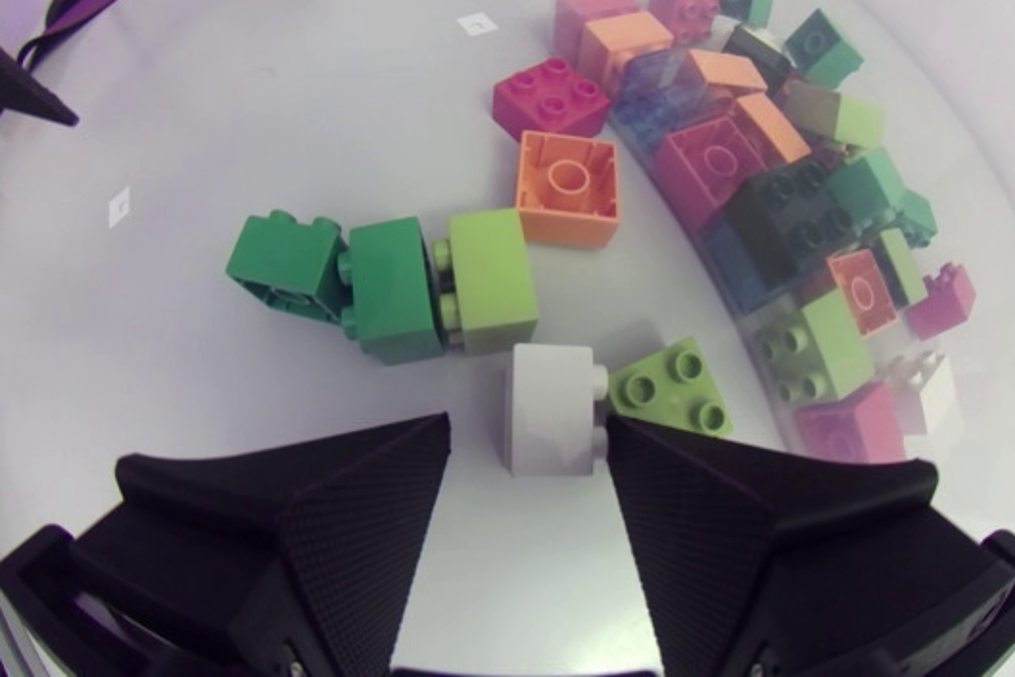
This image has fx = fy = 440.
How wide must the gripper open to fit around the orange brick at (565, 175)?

1.2 inches

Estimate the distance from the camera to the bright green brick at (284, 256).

4.0 inches

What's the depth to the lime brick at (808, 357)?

4.7 inches

